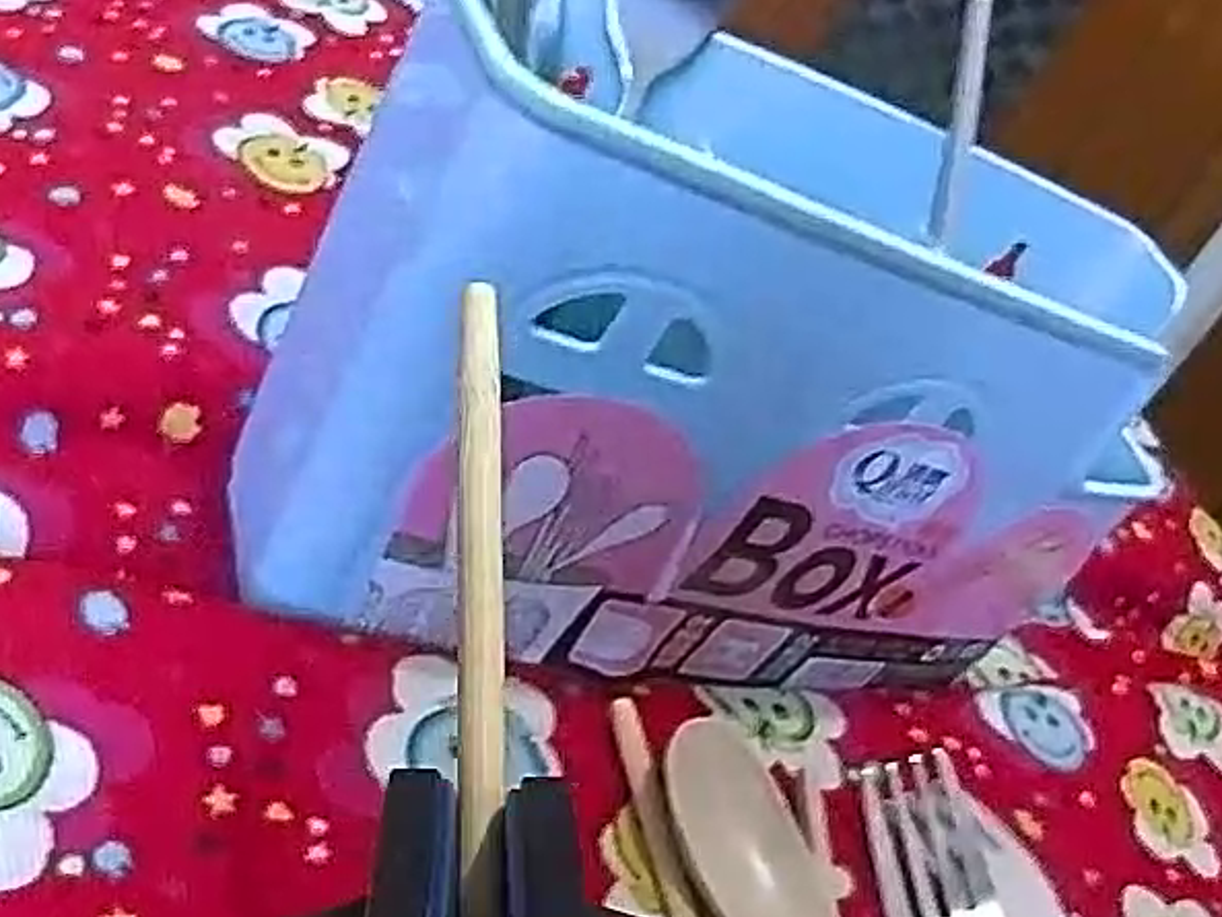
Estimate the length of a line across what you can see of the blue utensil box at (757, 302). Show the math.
True size ~ 12.8 cm
Edges: (601, 670), (850, 86)
Size in pixels = sqrt((850 - 601)**2 + (670 - 86)**2) = 635 px
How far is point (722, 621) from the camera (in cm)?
25.1
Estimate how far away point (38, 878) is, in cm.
16.9
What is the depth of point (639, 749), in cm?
22.9
